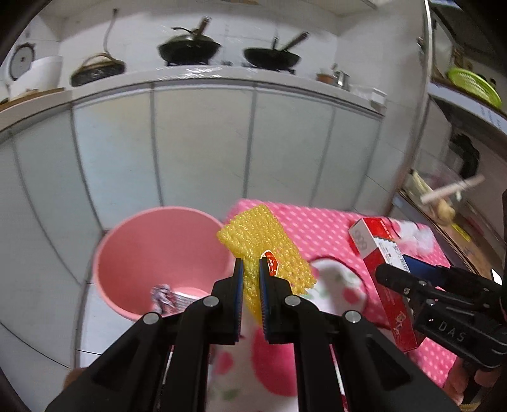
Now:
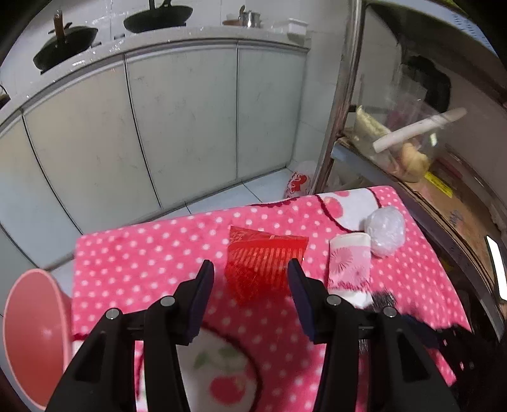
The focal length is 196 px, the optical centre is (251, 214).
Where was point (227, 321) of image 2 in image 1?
[350, 261]
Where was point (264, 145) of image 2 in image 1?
[335, 189]
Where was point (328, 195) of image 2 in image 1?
[393, 220]
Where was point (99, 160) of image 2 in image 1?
[210, 158]
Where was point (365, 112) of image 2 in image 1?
[419, 175]
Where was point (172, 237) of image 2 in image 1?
[318, 216]
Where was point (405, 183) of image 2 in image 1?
[437, 224]
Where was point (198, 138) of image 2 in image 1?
[291, 169]
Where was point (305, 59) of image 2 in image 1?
[380, 123]
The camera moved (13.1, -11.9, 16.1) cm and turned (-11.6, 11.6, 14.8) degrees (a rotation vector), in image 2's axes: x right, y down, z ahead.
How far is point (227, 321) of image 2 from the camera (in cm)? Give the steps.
Match in image 1: (350, 261)
Lens distortion: too large to triangulate
Estimated depth ≈ 16.0 cm
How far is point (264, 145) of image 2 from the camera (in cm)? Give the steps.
Match in image 1: (335, 189)
Lens distortion: too large to triangulate
Estimated depth ≈ 92.1 cm
